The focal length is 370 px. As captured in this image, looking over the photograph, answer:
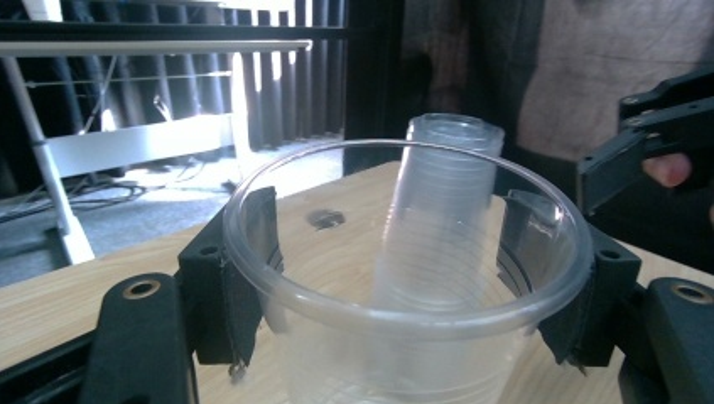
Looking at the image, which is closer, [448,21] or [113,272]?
[113,272]

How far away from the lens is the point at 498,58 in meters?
1.301

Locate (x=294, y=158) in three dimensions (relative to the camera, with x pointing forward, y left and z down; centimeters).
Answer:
(10.5, 1.8, -1.3)

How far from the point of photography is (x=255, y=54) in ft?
6.858

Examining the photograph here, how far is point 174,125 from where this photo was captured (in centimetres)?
153.1

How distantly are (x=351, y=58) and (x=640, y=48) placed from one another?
3.025 ft

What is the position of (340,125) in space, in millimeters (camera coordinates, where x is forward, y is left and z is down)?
(2713, 125, -560)

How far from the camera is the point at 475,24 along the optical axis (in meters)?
1.321

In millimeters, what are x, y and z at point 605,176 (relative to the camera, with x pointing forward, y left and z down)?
(162, -110, -11)

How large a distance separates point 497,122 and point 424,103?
0.333 m

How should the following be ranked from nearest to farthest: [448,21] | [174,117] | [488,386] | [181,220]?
1. [488,386]
2. [448,21]
3. [181,220]
4. [174,117]

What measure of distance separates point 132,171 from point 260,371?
2095 millimetres

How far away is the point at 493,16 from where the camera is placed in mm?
1268

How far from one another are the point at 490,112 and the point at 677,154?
1307 mm

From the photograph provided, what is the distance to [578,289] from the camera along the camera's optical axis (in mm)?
65

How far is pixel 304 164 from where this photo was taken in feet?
0.367

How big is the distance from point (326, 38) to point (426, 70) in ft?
1.536

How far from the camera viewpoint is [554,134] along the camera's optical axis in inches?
48.85

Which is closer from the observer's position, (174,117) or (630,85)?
(630,85)

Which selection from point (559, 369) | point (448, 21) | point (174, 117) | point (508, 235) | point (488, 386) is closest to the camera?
point (488, 386)

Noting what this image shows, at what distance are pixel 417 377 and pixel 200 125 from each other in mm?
1733

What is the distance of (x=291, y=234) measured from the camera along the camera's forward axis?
4.75 inches

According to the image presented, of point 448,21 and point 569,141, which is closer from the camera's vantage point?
point 569,141
